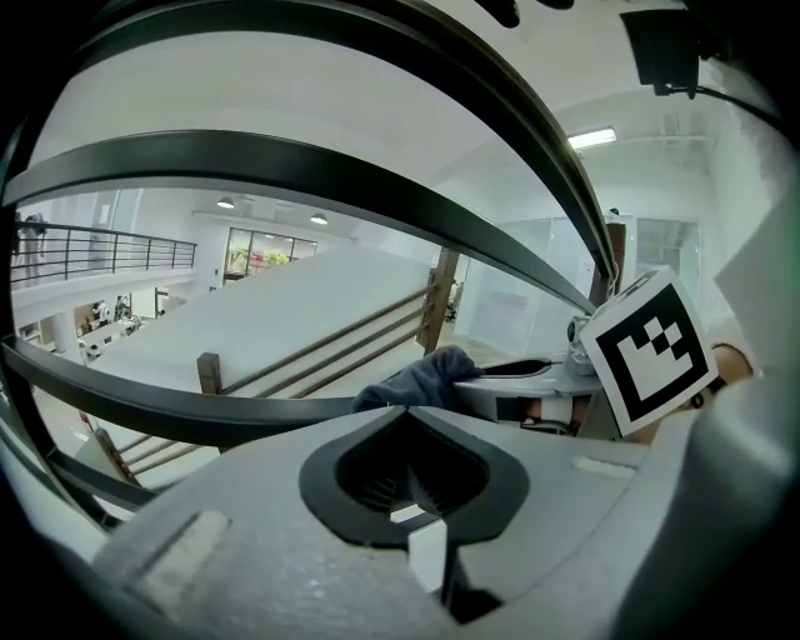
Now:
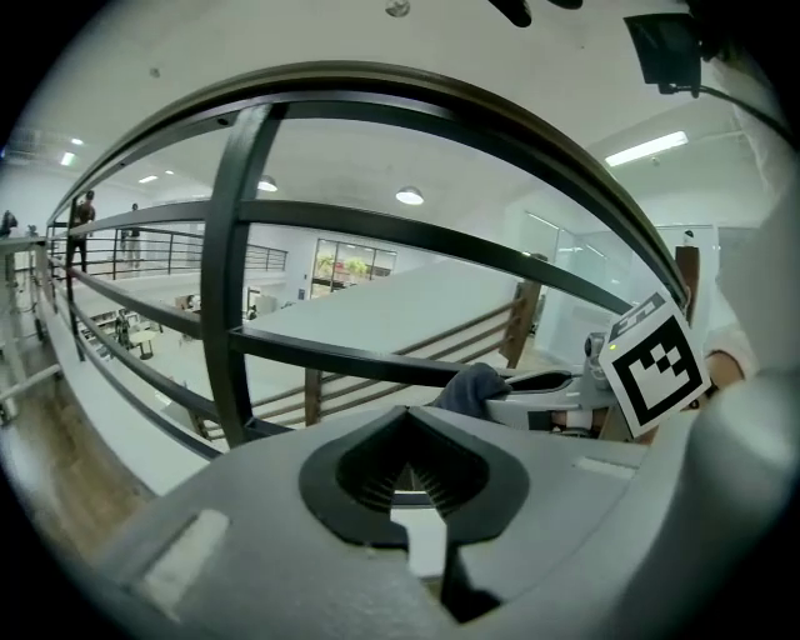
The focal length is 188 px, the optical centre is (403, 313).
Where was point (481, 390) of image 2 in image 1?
moved
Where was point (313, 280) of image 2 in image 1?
[225, 276]
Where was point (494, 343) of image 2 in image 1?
[411, 330]
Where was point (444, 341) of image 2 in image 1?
[359, 331]
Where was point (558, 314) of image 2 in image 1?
[476, 298]
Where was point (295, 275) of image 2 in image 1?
[205, 271]
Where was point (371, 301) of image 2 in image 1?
[267, 294]
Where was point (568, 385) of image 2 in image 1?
moved
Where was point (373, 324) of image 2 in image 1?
[270, 321]
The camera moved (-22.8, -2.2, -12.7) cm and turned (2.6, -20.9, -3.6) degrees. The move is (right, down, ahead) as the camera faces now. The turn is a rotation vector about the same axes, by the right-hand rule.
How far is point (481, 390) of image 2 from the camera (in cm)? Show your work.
Match in image 1: it moved, so can't triangulate
Depth ≈ 17.3 cm
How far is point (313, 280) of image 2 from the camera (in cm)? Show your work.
Match in image 1: (225, 276)
Lens distortion: too large to triangulate
Depth ≈ 723.3 cm
